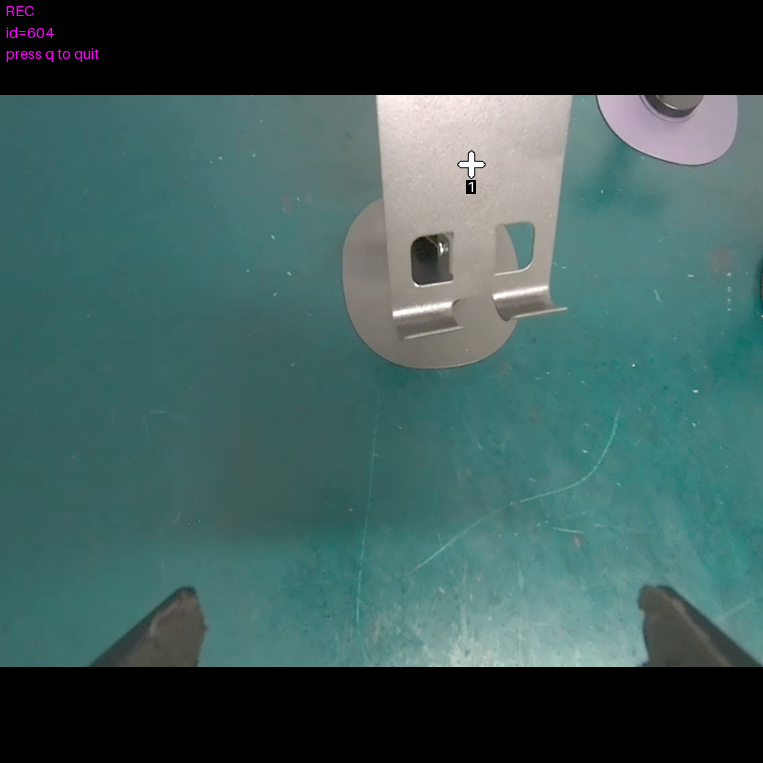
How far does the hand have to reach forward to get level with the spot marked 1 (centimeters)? 8.3 centimeters
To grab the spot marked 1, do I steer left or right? Right
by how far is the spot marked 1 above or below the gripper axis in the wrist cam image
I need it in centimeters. Up 7.8 centimeters
